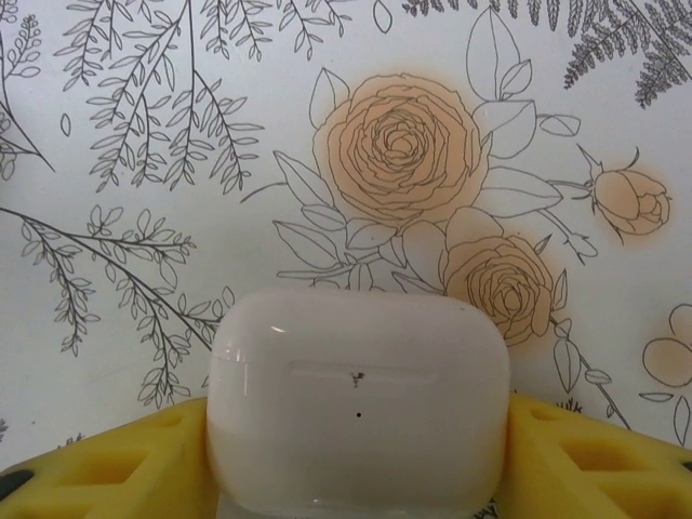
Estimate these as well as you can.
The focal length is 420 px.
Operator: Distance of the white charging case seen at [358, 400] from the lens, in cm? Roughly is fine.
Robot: About 8 cm.
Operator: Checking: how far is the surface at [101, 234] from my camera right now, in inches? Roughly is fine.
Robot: About 4 in from the camera.
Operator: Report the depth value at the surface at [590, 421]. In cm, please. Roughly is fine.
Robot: Its depth is about 8 cm.
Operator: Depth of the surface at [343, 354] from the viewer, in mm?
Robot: Estimated at 78 mm.
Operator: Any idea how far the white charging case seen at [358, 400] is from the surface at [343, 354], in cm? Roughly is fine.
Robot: Approximately 1 cm.
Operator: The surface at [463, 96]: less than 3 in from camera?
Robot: no
